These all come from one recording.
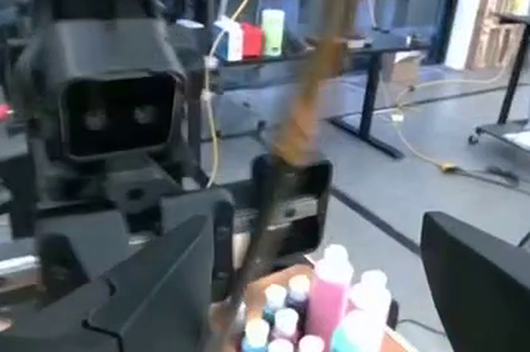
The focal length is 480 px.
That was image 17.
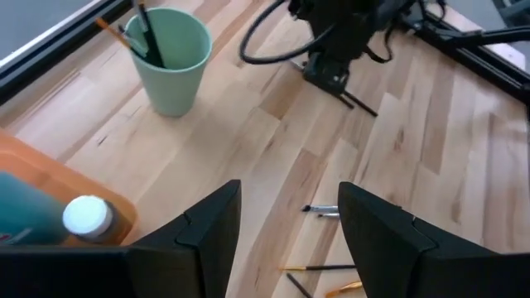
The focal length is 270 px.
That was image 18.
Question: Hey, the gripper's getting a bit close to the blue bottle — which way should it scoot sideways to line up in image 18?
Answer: left

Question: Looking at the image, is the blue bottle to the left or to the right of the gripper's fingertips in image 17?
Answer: right

